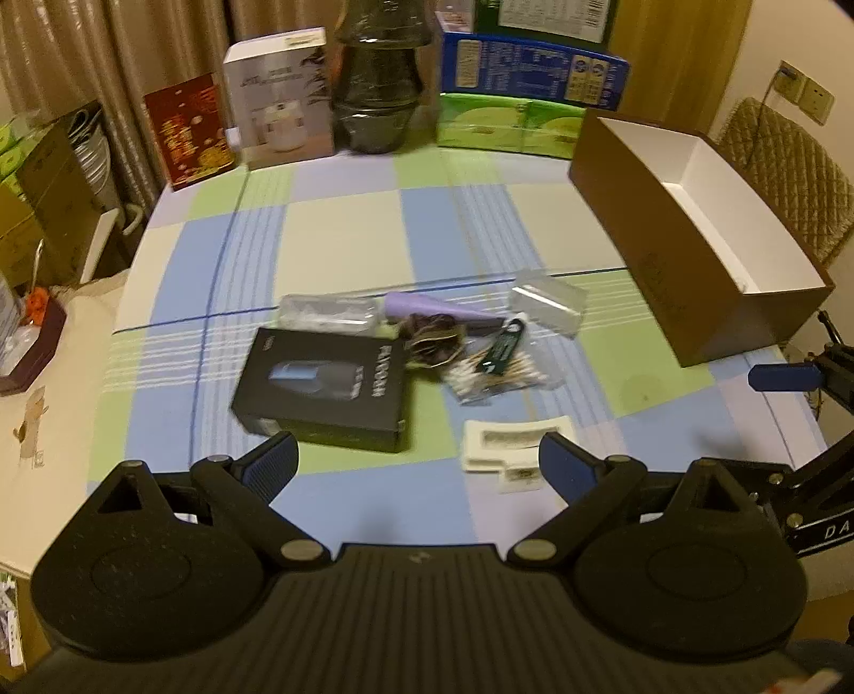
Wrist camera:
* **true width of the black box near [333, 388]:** 8.6 cm
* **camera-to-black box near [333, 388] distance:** 28.4 cm
